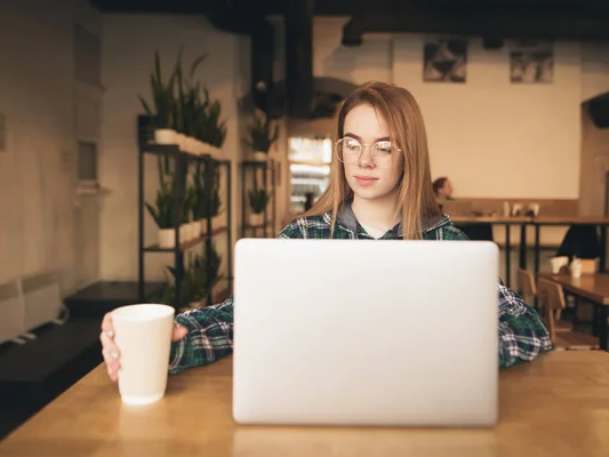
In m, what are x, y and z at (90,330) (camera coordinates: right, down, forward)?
(-1.62, 0.77, 4.28)

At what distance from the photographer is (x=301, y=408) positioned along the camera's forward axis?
2.54ft

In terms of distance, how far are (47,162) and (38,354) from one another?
1.62m

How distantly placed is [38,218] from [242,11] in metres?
2.73

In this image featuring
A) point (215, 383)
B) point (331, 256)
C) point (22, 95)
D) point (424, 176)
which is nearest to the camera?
point (331, 256)

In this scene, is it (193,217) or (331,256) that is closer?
(331,256)

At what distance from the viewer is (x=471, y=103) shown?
24.1ft

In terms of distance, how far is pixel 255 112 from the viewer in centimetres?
715

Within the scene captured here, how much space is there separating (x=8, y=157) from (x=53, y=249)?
3.18 feet

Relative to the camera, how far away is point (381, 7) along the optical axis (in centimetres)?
600

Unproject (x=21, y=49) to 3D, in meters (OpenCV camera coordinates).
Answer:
(-2.05, -1.30, 4.09)

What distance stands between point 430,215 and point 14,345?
3374 millimetres

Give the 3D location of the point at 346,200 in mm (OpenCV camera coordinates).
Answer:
(109, -72, 1451)

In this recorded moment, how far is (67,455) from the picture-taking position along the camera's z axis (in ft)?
2.29

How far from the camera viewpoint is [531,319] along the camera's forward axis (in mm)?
1099

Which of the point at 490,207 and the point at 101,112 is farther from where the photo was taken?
the point at 490,207

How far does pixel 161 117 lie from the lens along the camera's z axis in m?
3.77

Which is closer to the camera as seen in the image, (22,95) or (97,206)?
(22,95)

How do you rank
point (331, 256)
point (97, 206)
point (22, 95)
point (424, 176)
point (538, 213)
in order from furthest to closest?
point (538, 213)
point (97, 206)
point (22, 95)
point (424, 176)
point (331, 256)

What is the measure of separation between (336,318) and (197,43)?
563 centimetres

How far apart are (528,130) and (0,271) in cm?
631

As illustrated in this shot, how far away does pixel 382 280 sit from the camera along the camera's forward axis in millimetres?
760

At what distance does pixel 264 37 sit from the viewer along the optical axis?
6078 mm
